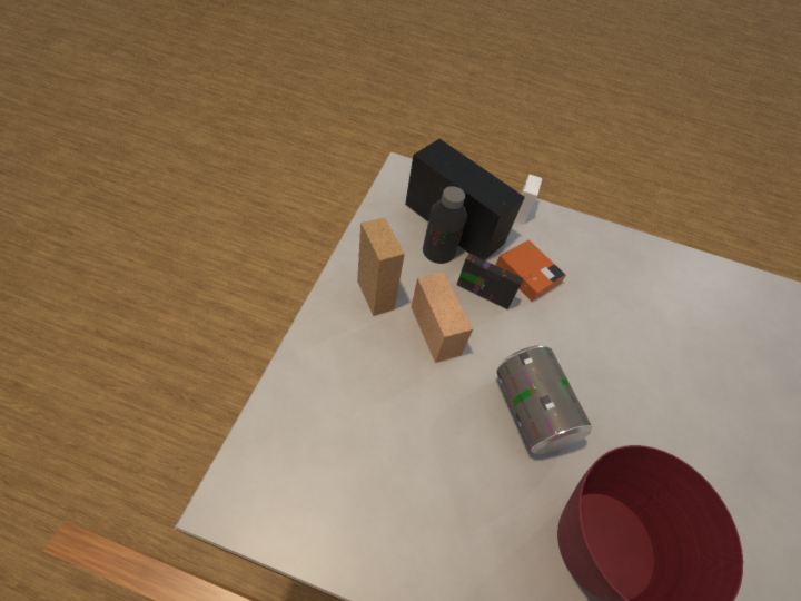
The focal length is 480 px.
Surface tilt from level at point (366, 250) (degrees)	90°
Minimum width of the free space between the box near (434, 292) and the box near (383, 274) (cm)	2.4 cm
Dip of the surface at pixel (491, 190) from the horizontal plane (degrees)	0°
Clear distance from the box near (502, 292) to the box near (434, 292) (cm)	4.4 cm
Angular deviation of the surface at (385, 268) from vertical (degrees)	0°
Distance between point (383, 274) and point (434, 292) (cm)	7.1 cm
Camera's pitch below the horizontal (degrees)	55°
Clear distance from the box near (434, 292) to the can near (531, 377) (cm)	4.8 cm
